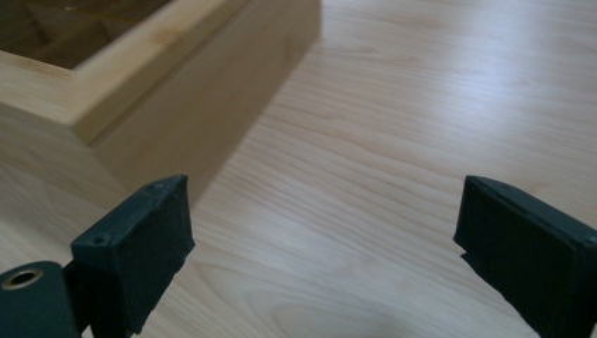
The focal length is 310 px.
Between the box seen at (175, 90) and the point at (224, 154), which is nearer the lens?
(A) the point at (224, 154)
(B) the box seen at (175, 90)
B

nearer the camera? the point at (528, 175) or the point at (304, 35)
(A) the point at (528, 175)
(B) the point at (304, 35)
A

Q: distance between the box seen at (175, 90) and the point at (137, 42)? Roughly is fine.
1 in

